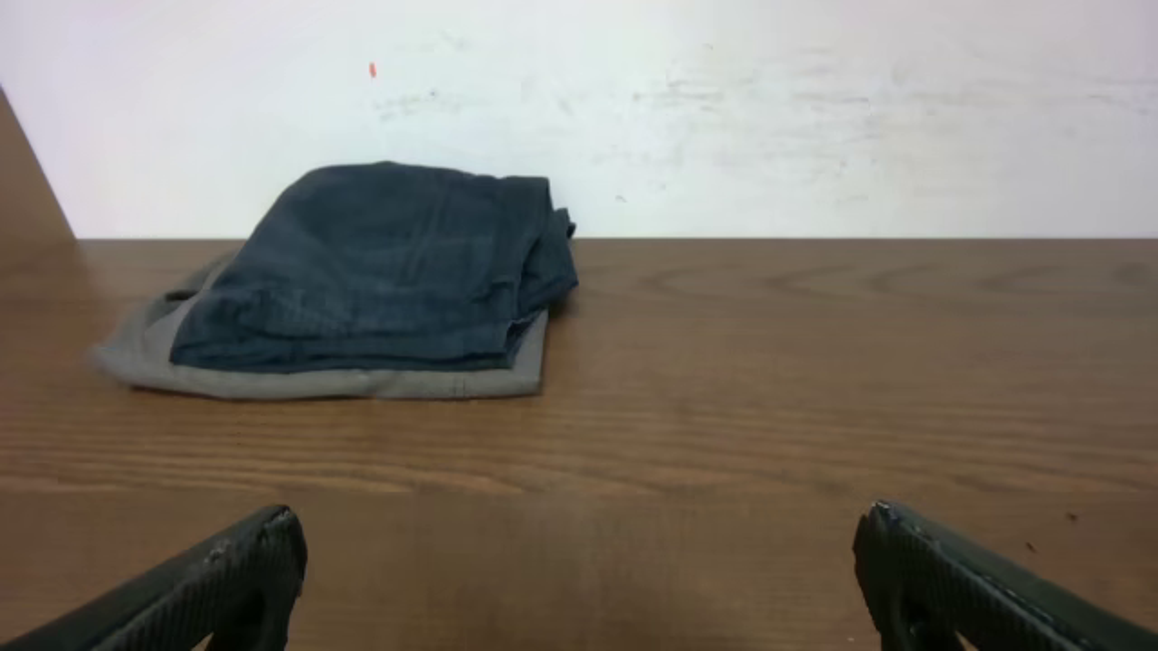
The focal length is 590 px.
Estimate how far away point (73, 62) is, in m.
0.522
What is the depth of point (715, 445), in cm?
35.1
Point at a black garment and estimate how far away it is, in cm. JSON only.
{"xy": [395, 272], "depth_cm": 44.7}
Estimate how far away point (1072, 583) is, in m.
0.272
